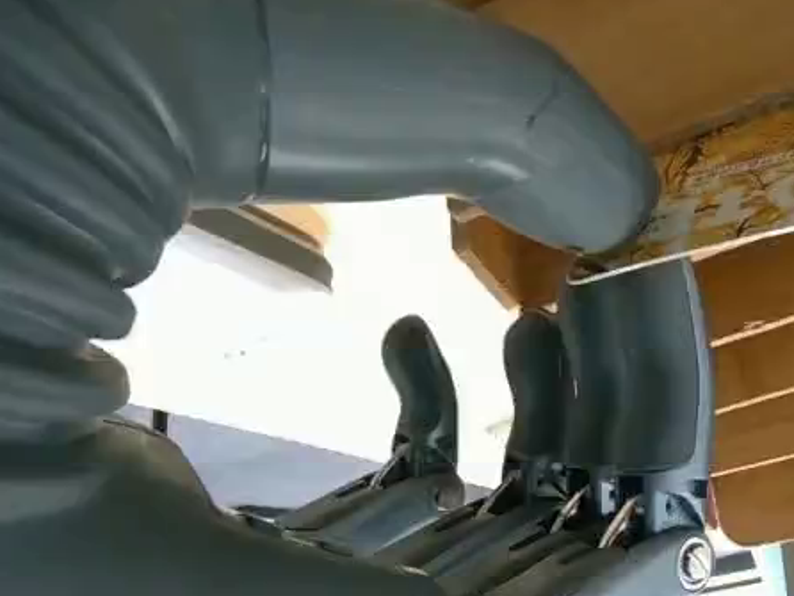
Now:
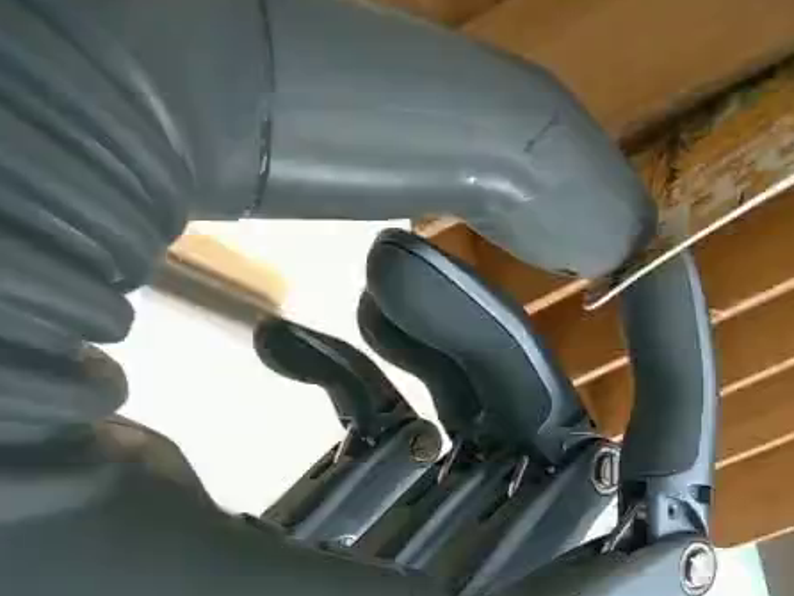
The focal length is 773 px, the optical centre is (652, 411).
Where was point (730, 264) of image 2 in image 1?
[786, 275]
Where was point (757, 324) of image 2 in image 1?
out of view
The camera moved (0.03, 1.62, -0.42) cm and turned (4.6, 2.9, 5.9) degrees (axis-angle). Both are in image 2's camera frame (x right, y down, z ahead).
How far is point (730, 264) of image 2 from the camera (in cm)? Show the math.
Match in image 1: (786, 275)
Lens distortion: small
With the camera's turn undone = (786, 275) rotated by (-4.6, -2.9, -5.9) degrees = (734, 328)
Parallax in y = 328 - 264 = 64 px
Pixels from centre = 328 - 411 = -83 px
Depth = (focal length * move down - pixels from centre * move ahead) / parallax = (773 * 1.62 - (-83) * (-0.42)) / 64 = (1252.26 - 34.86) / 64 = 1217.4 / 64 = 19.0 cm
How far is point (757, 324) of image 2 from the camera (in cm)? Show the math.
Match in image 1: out of view, so can't triangulate
Depth by eye: about 20.7 cm
